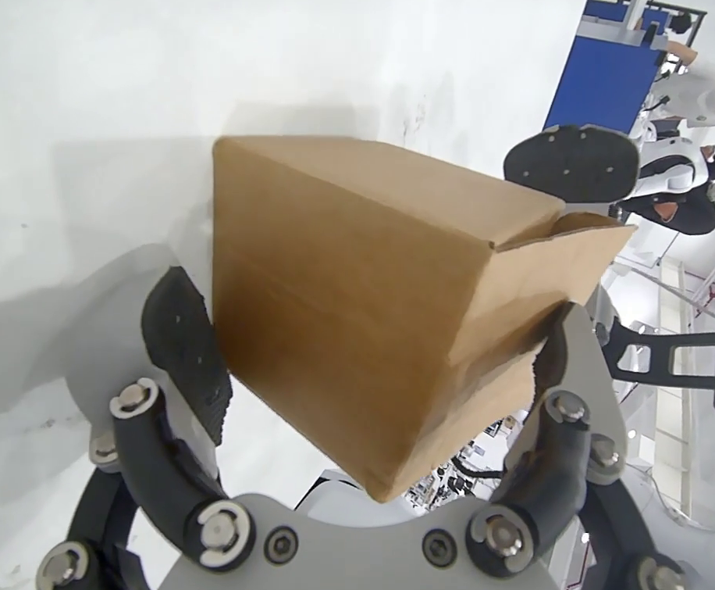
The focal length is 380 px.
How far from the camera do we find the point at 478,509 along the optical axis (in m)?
0.06

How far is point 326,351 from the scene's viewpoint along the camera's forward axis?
3.98 inches

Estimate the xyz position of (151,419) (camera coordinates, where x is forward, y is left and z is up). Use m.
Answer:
(0.071, 0.040, -0.024)

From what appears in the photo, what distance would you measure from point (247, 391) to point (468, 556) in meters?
0.13

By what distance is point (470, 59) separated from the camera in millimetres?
217

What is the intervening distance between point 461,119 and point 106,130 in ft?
0.75

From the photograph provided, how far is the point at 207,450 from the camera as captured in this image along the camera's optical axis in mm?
79

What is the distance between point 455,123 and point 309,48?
0.512 ft

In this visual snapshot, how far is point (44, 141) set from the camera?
0.07 metres

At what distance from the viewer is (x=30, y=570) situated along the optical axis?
0.11 m

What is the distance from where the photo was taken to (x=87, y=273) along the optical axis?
3.41 inches

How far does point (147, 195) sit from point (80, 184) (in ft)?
0.05

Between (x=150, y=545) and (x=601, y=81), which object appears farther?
(x=601, y=81)

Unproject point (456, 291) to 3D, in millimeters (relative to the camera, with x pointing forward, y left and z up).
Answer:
(74, -20, 1)

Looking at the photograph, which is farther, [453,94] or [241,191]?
[453,94]

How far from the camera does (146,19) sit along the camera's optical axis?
7.3 cm

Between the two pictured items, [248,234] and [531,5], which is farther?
[531,5]

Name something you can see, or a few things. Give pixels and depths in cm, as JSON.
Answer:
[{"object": "carton", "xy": [355, 302], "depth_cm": 9.0}]
